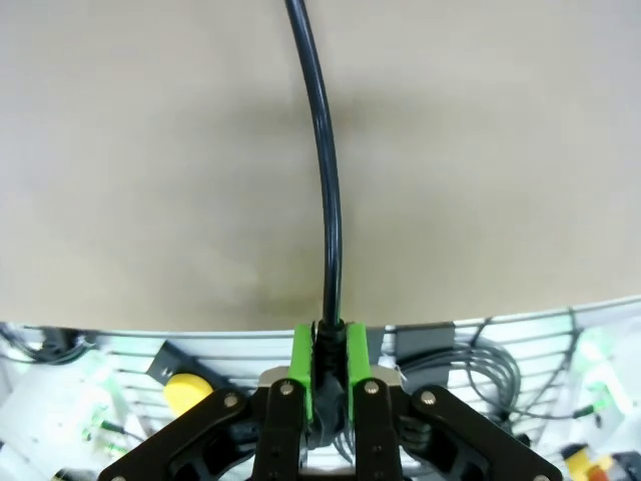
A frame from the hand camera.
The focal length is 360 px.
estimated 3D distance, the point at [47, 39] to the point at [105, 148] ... 3.0 inches
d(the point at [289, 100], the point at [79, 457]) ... 18.8 inches
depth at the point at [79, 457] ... 13.1 inches
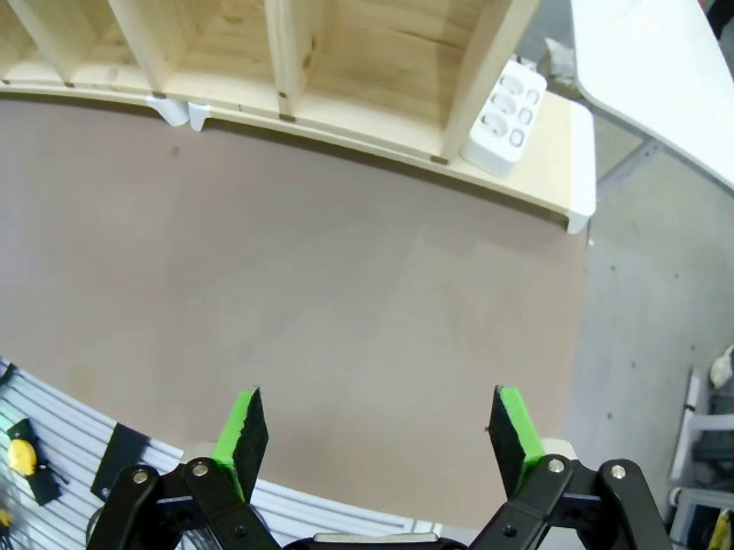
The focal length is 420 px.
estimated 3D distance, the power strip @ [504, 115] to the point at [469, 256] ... 7.3 inches
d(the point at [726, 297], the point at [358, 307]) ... 87.1 inches
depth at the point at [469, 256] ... 20.4 inches
